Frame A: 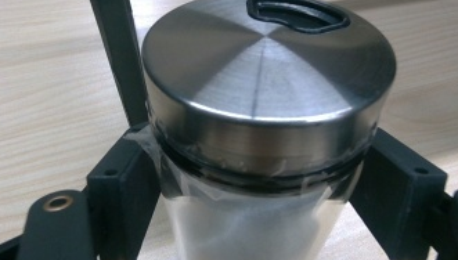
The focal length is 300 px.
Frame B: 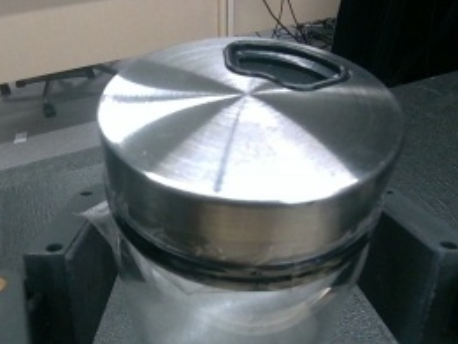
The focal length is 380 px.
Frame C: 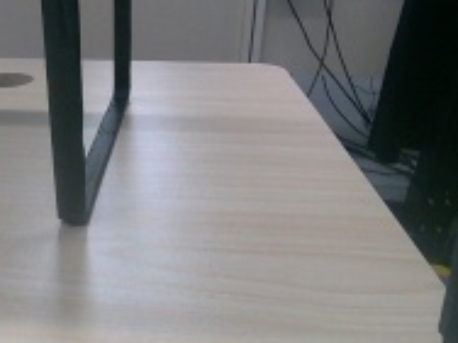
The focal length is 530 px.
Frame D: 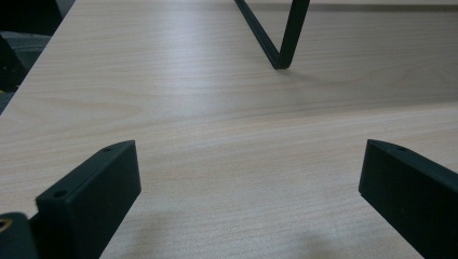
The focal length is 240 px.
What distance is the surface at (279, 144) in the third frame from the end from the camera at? about 6 cm
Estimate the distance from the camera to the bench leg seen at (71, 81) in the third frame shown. about 20 cm
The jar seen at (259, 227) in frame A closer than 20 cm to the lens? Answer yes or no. yes
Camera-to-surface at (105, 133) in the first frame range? about 24 cm
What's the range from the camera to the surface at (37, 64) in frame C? about 50 cm
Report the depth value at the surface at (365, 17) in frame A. about 38 cm
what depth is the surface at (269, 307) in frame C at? about 20 cm
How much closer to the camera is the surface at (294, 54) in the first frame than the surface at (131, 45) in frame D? 22 cm
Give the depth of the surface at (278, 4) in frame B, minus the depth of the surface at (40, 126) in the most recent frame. 145 cm
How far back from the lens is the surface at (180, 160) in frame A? about 6 cm
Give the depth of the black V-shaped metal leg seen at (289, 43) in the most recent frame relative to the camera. about 25 cm
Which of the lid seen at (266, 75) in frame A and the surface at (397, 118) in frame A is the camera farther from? the surface at (397, 118) in frame A
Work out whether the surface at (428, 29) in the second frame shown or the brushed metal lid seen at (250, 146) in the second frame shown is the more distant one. the surface at (428, 29) in the second frame shown
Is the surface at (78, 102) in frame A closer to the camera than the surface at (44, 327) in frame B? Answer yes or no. no
